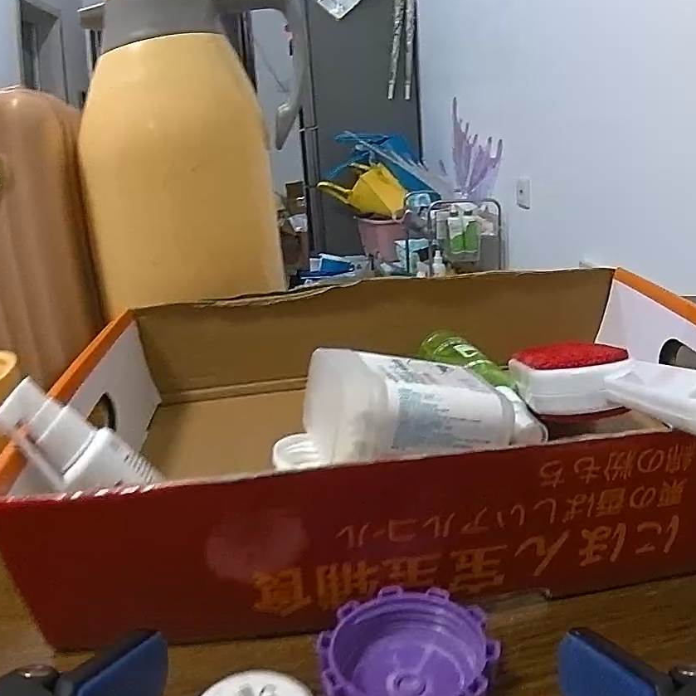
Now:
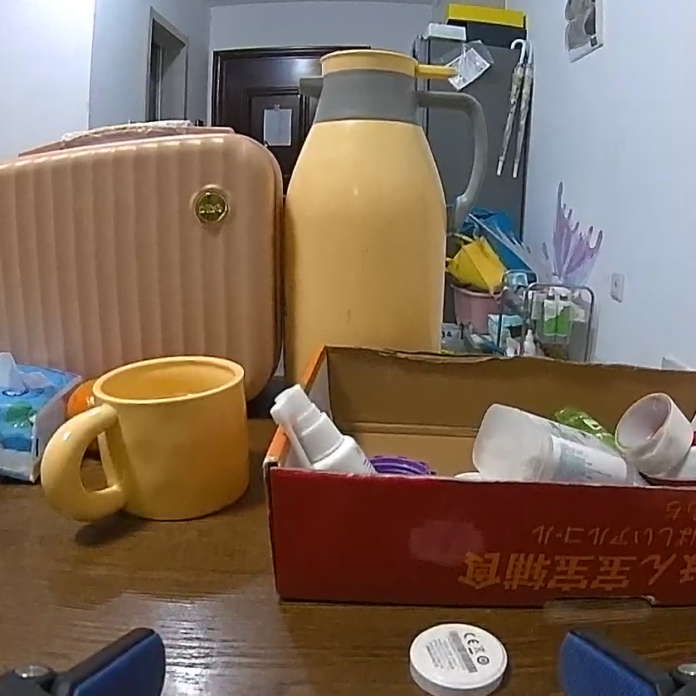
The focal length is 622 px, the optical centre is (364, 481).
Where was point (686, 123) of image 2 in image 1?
[576, 17]
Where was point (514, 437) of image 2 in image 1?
[340, 389]
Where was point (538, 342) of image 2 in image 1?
[448, 262]
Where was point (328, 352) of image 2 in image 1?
[136, 315]
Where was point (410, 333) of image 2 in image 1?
[238, 275]
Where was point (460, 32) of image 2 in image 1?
out of view
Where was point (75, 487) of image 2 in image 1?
out of view
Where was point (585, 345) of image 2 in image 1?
[497, 258]
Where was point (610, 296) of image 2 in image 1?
[516, 204]
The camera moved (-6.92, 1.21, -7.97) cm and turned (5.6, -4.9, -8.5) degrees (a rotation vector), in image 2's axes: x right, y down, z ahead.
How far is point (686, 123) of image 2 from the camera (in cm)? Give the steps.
Same point in image 1: (576, 17)
Lens distortion: too large to triangulate
Depth ≈ 122.9 cm
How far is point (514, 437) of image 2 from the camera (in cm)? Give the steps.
Same point in image 1: (340, 389)
Lens distortion: small
Corrected for the turn = (340, 389) rotated by (-5.6, 4.9, 8.5) degrees = (402, 452)
Shift in x = 402 − 514 = -112 px
Pixels from centre = 402 − 364 = 38 px
Depth = (focal length × move right − pixels from centre × move ahead) ÷ shift = (622 × (-6.92) − 38 × (-7.97)) ÷ (-112) = (-4304.24 − (-302.86)) ÷ (-112) = -4001.38 ÷ (-112) = 35.7 cm
